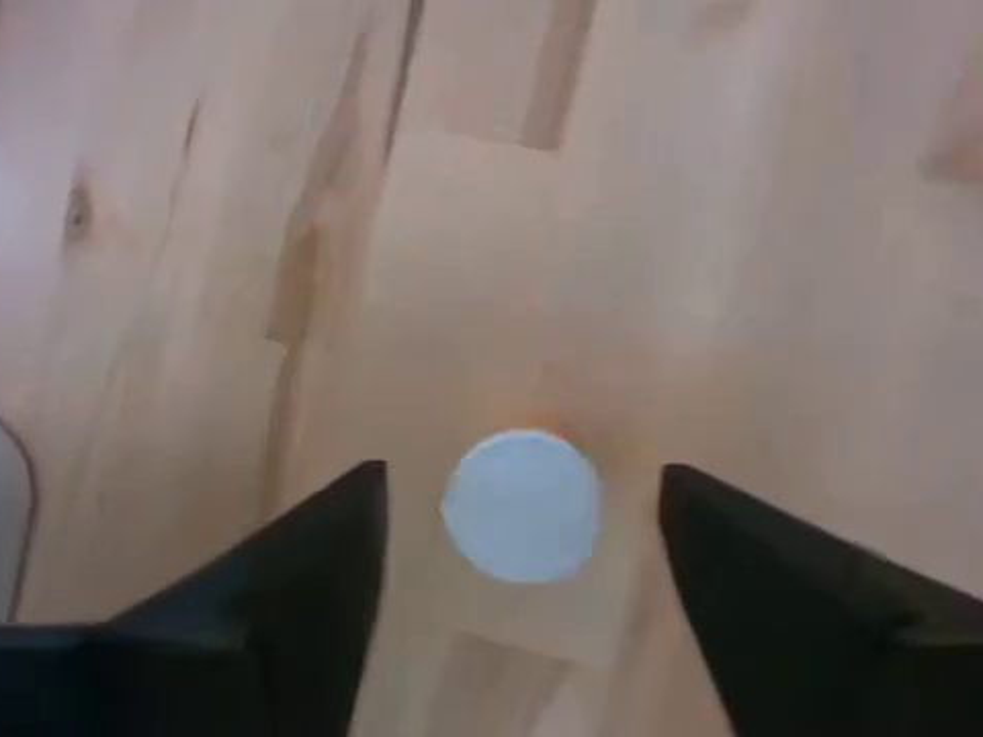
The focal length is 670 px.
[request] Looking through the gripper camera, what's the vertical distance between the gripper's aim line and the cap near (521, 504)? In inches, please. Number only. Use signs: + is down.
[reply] +0.2
